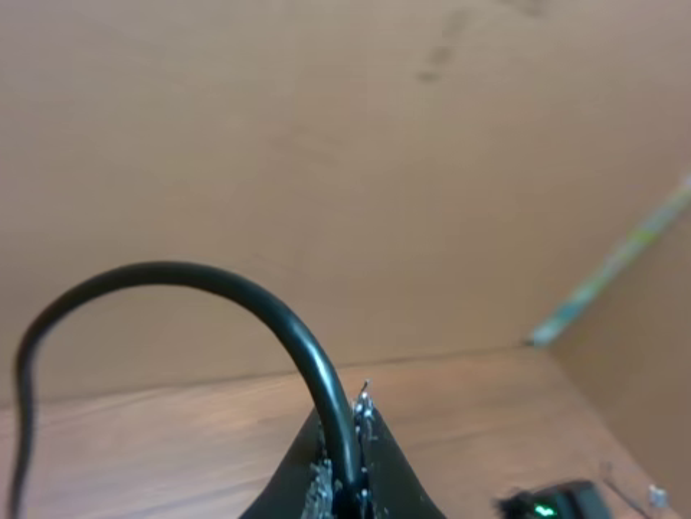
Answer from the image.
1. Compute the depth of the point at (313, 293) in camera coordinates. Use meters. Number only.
0.682
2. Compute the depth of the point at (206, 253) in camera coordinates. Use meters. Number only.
0.557
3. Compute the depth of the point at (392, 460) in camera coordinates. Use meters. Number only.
0.068
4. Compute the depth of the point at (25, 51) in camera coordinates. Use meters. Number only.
0.357
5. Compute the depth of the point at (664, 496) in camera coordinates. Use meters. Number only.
0.907
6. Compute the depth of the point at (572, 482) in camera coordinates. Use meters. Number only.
0.475
